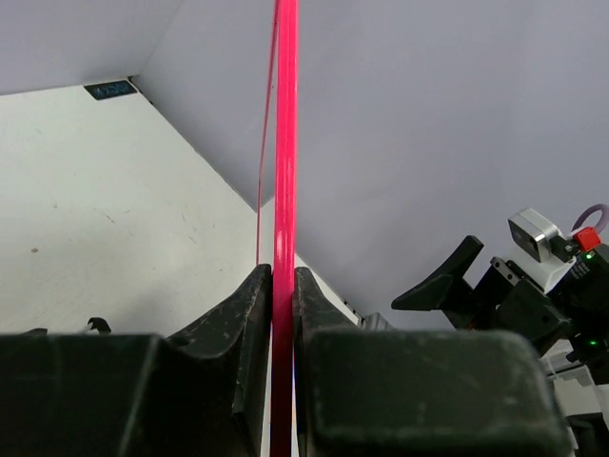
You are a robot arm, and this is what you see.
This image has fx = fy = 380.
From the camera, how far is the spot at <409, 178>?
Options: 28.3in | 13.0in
28.3in
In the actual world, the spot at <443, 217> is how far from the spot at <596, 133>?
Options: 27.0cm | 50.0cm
27.0cm
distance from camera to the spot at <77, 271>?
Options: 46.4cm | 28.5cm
46.4cm
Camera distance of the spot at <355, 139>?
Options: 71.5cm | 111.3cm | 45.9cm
71.5cm
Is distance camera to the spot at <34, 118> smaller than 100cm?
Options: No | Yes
Yes
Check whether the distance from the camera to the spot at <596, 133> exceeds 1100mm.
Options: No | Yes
No
